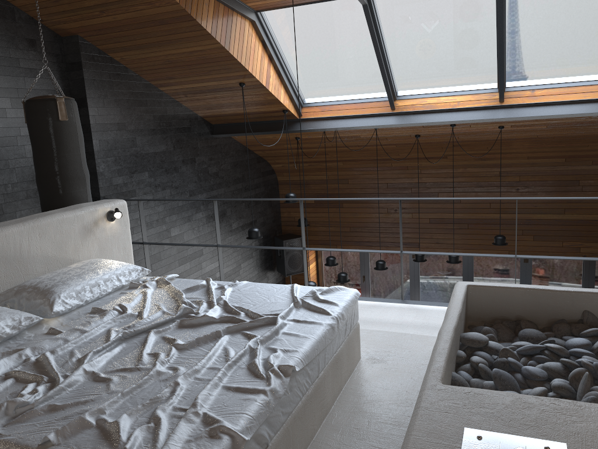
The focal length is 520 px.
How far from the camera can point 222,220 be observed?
26.3 ft

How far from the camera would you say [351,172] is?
364 inches

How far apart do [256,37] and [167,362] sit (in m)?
4.66

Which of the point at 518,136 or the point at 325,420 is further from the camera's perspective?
the point at 518,136

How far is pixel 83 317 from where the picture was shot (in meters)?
2.85

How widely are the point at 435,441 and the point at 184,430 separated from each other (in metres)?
0.81

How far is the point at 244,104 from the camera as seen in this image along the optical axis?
623 cm

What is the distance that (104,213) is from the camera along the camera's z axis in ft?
12.6

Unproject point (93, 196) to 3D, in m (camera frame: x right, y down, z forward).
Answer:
(-2.24, -0.30, 5.64)

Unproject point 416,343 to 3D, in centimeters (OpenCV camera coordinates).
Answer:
(73, 75, 323)

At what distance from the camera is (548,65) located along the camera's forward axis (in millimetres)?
5859

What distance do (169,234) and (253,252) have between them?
2.43 m

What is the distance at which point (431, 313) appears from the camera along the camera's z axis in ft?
14.0

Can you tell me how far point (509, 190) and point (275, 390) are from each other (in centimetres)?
742

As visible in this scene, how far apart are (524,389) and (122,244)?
2962mm

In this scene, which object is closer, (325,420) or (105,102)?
(325,420)

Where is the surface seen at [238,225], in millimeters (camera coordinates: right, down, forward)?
(-989, 41, 8473)

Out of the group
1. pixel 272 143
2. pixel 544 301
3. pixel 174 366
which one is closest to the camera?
pixel 174 366

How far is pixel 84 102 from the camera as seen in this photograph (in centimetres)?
544

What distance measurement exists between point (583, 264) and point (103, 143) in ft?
25.1

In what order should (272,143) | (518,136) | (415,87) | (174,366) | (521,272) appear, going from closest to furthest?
(174,366)
(415,87)
(518,136)
(272,143)
(521,272)

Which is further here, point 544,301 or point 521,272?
point 521,272

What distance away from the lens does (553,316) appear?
2980 millimetres
